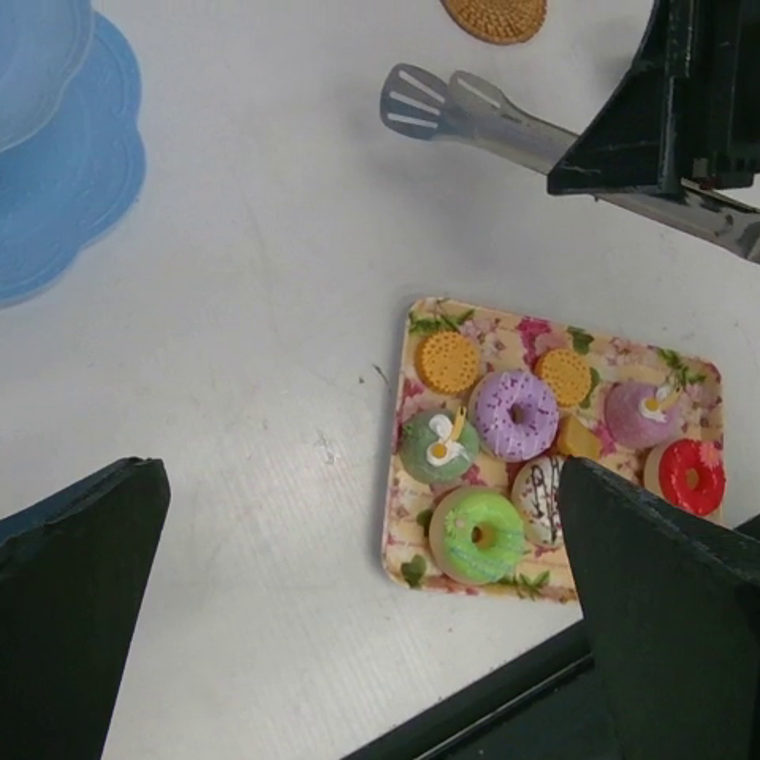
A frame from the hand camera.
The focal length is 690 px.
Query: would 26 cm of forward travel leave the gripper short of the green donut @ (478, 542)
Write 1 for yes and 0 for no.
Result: 0
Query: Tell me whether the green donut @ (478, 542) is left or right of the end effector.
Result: right
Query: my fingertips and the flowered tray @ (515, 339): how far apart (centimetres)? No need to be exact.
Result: 42
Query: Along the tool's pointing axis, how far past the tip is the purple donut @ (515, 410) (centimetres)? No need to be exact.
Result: 24
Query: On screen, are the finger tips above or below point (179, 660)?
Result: above
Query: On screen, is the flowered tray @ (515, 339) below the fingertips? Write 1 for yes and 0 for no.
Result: 0
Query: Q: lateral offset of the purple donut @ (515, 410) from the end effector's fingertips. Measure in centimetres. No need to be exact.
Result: right: 11
